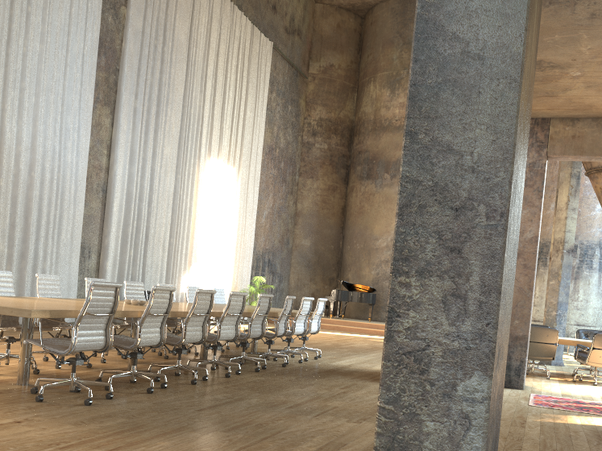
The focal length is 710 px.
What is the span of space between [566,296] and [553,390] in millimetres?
5875

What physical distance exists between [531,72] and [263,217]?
1971 centimetres

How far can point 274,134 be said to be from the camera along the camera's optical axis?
23.6 metres

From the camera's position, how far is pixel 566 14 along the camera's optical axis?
6.84 meters

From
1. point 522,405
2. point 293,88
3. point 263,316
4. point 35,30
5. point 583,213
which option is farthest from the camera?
point 293,88

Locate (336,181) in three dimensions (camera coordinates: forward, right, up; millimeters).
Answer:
(26623, 1307, 1592)

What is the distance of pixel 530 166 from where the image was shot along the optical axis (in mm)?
10273

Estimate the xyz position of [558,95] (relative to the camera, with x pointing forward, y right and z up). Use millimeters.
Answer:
(9224, 3234, 1611)

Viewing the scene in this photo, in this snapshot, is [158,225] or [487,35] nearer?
[487,35]

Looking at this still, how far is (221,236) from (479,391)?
17.3 metres

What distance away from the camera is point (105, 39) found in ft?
48.1

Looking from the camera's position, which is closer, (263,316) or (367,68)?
(263,316)

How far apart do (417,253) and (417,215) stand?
16cm

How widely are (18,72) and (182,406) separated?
821cm

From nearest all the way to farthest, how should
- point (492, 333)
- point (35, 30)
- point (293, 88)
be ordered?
point (492, 333) < point (35, 30) < point (293, 88)

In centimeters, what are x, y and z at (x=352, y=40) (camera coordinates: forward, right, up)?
(2721, 189, 678)

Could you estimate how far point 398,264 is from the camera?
2.93m

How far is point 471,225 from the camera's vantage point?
2856mm

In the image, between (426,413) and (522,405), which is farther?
(522,405)

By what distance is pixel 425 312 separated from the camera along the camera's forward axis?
2.87 metres

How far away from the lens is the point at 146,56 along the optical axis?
15745mm

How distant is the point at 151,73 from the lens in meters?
16.1

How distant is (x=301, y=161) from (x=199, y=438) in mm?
21665
